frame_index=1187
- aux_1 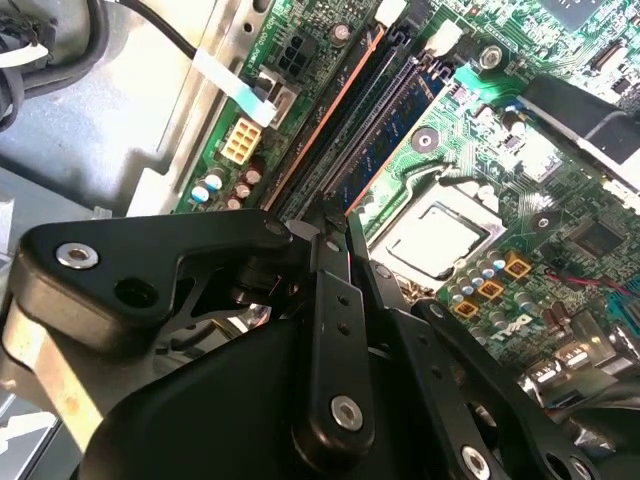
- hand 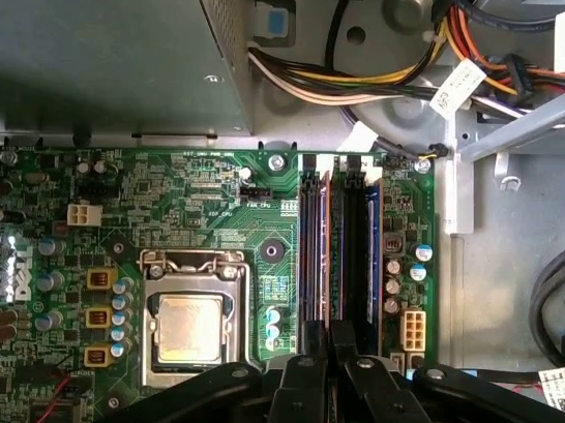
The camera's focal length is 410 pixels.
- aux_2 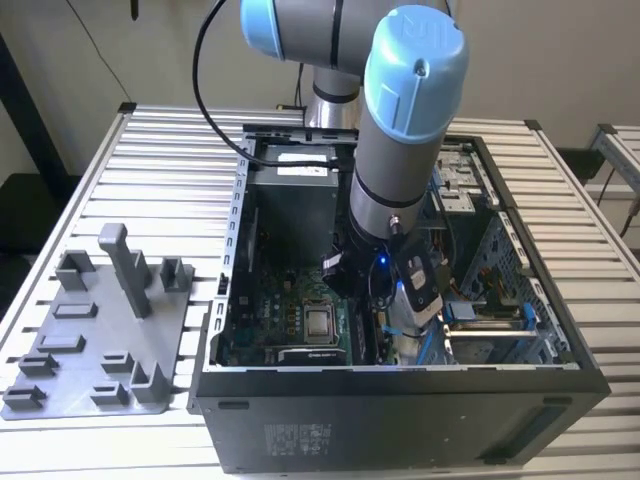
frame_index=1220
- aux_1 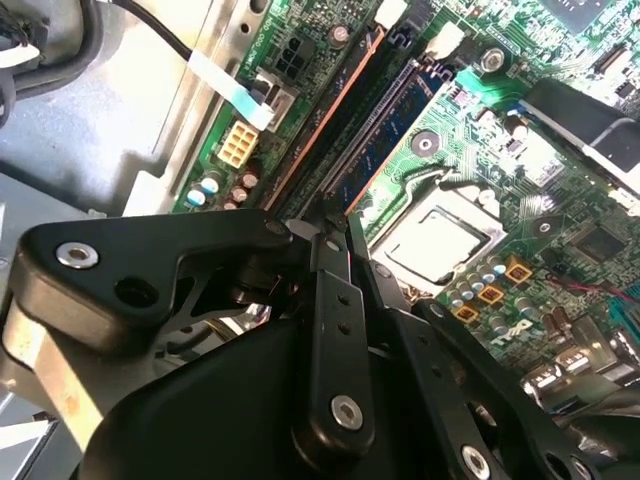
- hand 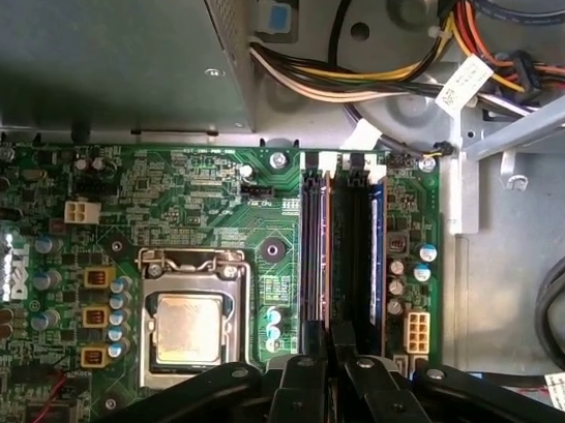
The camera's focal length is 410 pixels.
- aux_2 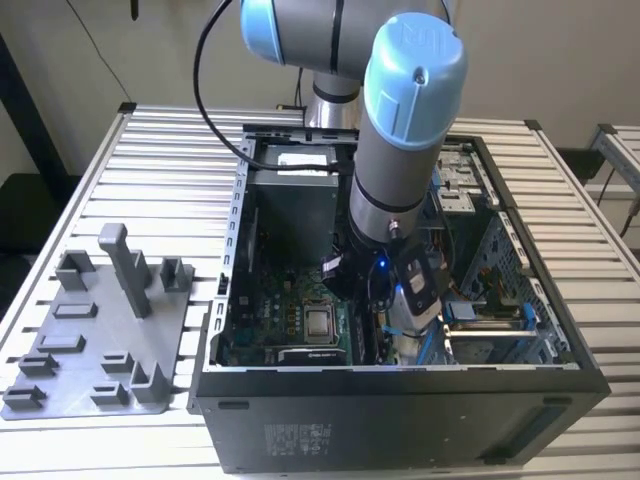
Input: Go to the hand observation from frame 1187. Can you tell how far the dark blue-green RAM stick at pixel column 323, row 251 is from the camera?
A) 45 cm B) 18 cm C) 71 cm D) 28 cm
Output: B)
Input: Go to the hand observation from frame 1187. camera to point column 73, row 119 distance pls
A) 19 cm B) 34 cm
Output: A)
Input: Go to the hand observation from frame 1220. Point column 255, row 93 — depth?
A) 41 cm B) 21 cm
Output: B)
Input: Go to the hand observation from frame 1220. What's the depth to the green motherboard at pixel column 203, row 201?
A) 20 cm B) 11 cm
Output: A)
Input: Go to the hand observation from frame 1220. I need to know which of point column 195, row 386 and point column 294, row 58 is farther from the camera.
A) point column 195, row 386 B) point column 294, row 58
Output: B)
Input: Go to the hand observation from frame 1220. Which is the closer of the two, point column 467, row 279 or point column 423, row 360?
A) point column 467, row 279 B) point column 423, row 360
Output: B)
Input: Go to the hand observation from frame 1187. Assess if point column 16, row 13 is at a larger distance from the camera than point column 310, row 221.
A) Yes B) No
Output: B)
